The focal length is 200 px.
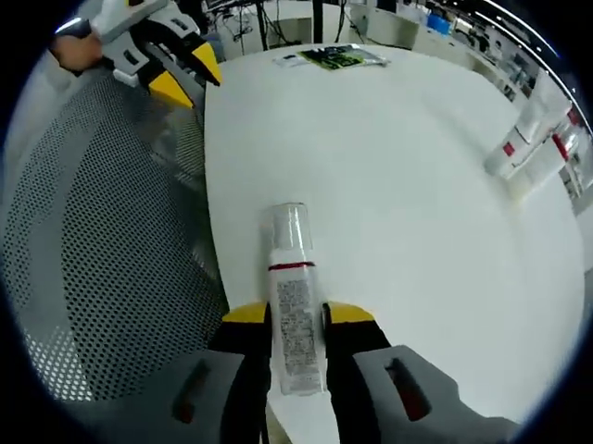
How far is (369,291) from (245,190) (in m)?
0.125

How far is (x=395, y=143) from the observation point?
17.5cm

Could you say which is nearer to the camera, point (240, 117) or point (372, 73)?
point (240, 117)

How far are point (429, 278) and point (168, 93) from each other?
260 millimetres

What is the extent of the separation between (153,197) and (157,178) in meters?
0.023

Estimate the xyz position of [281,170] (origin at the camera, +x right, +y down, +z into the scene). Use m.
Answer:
(-0.014, -0.041, 0.165)

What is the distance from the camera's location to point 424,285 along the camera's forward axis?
121 mm

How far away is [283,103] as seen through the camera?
0.676 ft

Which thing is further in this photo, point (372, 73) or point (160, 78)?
point (372, 73)

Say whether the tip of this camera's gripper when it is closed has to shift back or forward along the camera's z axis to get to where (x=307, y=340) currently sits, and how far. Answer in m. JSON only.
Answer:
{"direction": "back", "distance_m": 0.036}

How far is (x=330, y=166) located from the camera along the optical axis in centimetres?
16.5

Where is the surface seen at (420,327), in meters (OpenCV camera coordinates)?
(0.091, 0.082, 0.108)

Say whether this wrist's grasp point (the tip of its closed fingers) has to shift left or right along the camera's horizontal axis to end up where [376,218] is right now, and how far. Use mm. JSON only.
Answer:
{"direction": "right", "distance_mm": 50}

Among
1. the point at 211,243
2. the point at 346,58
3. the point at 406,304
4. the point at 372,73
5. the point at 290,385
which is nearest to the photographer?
the point at 290,385

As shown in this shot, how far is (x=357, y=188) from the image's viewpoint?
15.5 centimetres

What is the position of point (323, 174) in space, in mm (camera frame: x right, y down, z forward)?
(22, -37, 161)

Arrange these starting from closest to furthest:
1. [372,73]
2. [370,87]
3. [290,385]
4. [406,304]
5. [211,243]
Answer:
[290,385], [406,304], [211,243], [370,87], [372,73]

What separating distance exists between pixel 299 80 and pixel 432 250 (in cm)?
26.9

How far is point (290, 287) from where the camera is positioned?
10.3 centimetres

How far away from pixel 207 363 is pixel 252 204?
121mm

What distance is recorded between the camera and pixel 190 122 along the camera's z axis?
0.674 ft

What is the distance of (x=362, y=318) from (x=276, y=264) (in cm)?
5.6

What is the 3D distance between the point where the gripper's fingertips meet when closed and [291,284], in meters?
0.034

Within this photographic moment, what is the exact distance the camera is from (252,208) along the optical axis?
15.1 centimetres

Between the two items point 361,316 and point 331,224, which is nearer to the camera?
point 361,316

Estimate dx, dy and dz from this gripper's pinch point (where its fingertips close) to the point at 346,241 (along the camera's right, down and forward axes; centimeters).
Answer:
(2.3, -3.8, 1.0)

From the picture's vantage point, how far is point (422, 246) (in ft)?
0.436
